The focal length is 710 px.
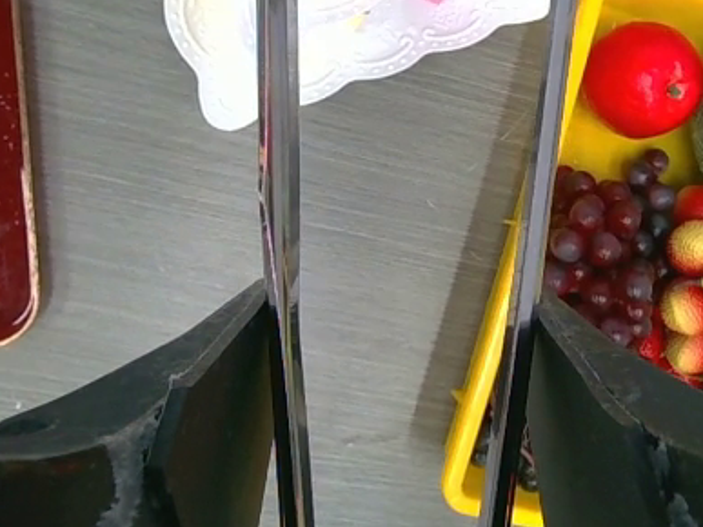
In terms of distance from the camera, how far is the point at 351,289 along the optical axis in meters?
0.491

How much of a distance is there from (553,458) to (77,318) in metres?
0.418

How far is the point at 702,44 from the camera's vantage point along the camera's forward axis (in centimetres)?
48.2

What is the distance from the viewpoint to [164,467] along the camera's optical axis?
7.9cm

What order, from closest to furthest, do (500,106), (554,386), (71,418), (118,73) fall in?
(71,418) → (554,386) → (118,73) → (500,106)

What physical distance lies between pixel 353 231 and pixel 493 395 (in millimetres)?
142

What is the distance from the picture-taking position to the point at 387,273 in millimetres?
493

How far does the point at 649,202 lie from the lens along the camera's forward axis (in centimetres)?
46.7

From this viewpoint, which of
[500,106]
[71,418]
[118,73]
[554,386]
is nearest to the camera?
[71,418]

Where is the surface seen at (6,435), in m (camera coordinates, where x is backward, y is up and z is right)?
(-0.074, -0.017, -0.034)

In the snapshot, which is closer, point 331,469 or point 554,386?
point 554,386

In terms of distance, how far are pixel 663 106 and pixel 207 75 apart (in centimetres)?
28.9

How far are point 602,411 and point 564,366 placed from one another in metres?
0.020

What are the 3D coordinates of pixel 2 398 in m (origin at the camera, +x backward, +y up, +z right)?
(-0.474, -0.084, -0.219)

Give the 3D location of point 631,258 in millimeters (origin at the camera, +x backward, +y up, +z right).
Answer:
(-433, 3, 175)

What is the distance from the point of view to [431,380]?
0.505 meters

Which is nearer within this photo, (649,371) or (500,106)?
(649,371)

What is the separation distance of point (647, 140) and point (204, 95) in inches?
12.21

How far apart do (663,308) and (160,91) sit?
0.353 m

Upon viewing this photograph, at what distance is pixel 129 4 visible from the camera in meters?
0.455

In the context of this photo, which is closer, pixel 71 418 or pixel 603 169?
pixel 71 418

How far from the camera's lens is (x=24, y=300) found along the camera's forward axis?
1.529 ft

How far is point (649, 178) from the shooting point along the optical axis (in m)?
0.473
